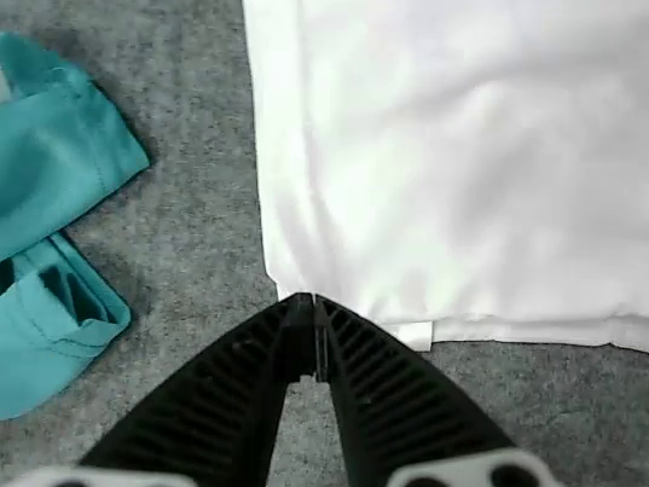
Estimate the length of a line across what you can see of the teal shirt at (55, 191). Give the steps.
Physical span ~ 13.1 cm
Endpoints: (55, 53), (55, 393)
Span in the image = 393 - 53 = 340 px
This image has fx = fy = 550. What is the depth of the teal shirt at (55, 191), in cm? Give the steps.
Depth = focal length * physical span / span in the image = 550 * 13.1 / 340 = 21.2 cm
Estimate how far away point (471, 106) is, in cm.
22.0
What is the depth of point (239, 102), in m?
0.223
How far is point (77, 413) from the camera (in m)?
0.236
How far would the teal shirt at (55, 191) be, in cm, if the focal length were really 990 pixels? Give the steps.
Depth = focal length * physical span / span in the image = 990 * 13.1 / 340 = 38.1 cm
